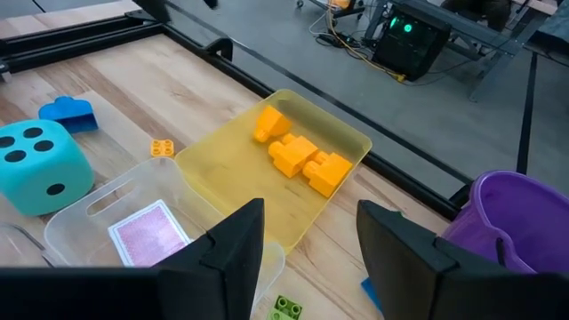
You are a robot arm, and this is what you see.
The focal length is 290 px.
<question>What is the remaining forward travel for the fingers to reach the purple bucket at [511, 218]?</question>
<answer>about 255 mm</answer>
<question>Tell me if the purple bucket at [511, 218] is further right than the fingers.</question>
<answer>yes</answer>
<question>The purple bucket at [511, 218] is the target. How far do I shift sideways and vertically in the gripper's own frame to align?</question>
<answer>right 309 mm and down 162 mm</answer>
